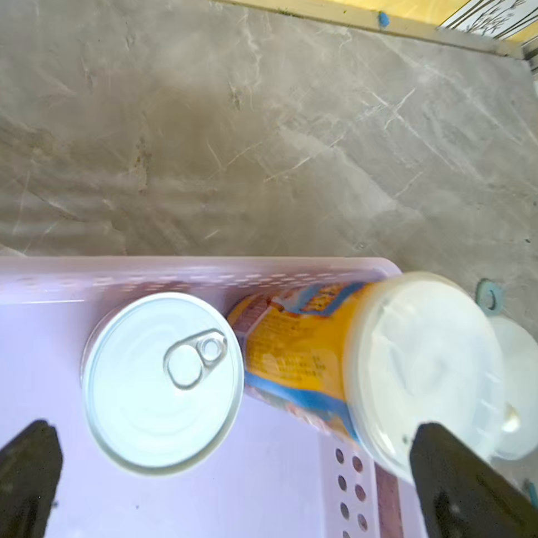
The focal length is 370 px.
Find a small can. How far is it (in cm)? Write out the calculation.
Location: (162, 356)
Edge pixels: (83, 396), (243, 372)
Span in the image = √((243 − 83)² + (396 − 372)²) = 162 px
True span ≈ 7.4 cm
Depth = focal length × true span ÷ span in the image = 370 × 7.4 ÷ 162 = 16.9 cm
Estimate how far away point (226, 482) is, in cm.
23.2
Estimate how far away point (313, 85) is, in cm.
32.0
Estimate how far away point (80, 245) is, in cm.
22.6
